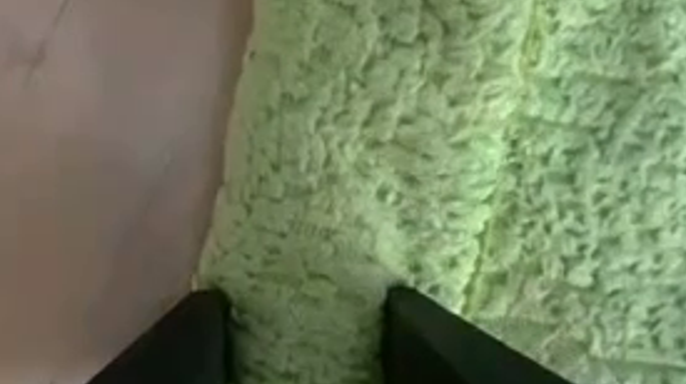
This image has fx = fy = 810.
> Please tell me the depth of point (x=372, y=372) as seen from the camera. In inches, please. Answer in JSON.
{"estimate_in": 4.1}
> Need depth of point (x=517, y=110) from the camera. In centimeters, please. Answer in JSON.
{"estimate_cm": 11.8}
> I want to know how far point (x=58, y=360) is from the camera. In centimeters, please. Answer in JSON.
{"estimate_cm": 9.6}
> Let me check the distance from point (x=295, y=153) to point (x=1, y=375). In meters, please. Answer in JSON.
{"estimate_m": 0.046}
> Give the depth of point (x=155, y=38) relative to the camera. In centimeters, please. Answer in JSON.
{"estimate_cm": 10.2}
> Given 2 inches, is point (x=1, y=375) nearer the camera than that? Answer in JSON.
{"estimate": false}
